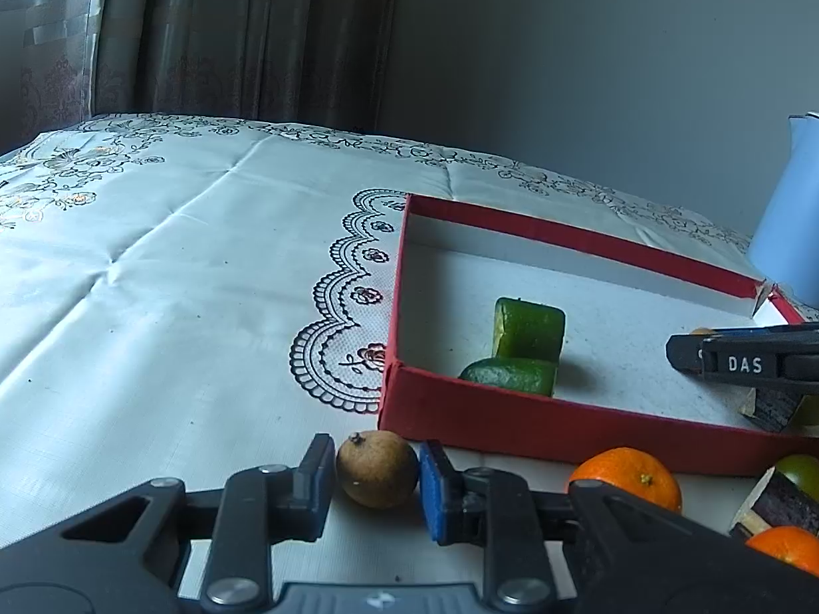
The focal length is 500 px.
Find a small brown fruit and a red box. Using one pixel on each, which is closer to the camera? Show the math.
Small brown fruit: pixel (377, 470), depth ≈ 14.2 cm
Red box: pixel (593, 423), depth ≈ 16.8 cm
Depths: 14.2 < 16.8
Answer: small brown fruit
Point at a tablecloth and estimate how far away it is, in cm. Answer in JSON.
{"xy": [128, 280], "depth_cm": 24.4}
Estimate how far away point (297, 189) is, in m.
0.393
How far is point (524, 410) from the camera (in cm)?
16.7
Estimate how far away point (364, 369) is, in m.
0.220
